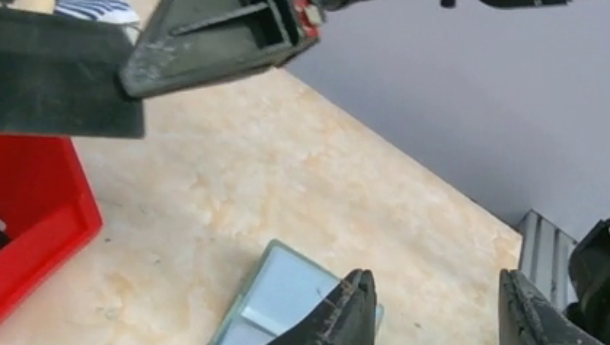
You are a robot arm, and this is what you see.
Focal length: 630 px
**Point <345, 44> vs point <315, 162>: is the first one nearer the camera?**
No

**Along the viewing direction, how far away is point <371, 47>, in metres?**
Approximately 0.818 m

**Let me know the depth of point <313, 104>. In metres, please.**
Approximately 0.763 m

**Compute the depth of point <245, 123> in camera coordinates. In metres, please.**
Approximately 0.654 m

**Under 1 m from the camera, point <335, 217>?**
Yes

